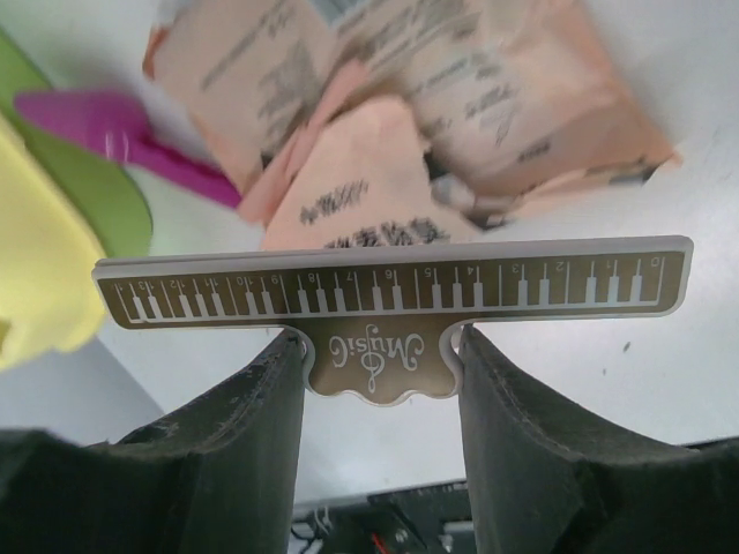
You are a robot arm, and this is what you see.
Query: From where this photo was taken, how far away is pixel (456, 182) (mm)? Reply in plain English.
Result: It's 283 mm away.
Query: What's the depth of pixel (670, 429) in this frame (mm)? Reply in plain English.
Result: I'd say 316 mm.
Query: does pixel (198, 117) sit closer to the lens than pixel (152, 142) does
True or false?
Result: True
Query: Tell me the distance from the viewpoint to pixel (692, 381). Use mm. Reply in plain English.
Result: It's 291 mm away.
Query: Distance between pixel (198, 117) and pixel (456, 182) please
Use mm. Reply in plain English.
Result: I get 191 mm.
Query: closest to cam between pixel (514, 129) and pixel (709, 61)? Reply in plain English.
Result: That's pixel (709, 61).
